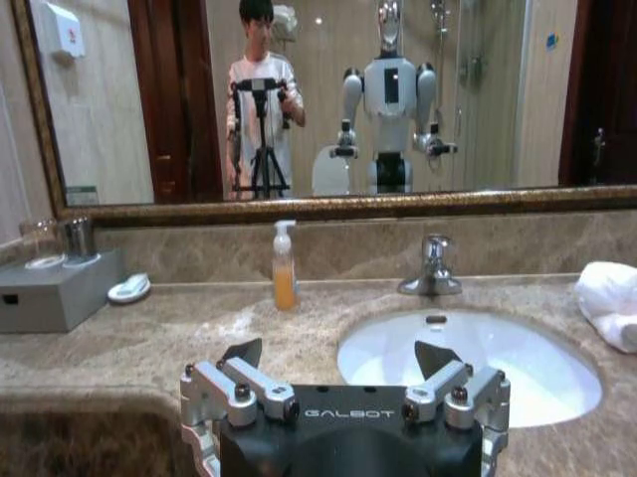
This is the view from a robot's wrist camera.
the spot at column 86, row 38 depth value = 1.094 m.
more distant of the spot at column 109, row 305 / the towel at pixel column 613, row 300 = The spot at column 109, row 305.
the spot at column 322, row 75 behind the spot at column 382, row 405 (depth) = 2.650 m.
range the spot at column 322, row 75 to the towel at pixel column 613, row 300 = 2.545 m.
